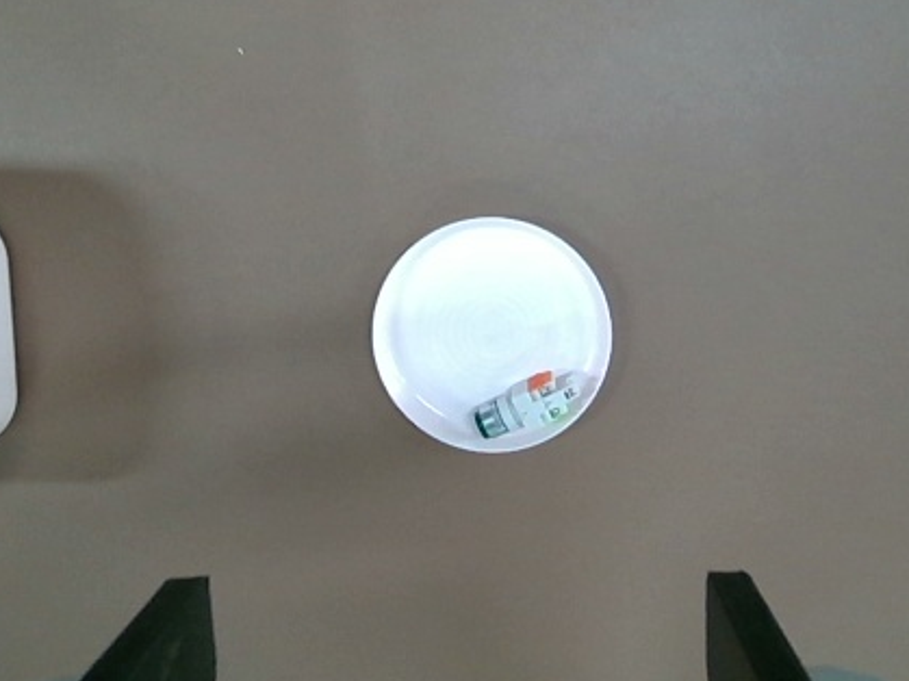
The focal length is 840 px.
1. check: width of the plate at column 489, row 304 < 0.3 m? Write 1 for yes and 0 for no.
1
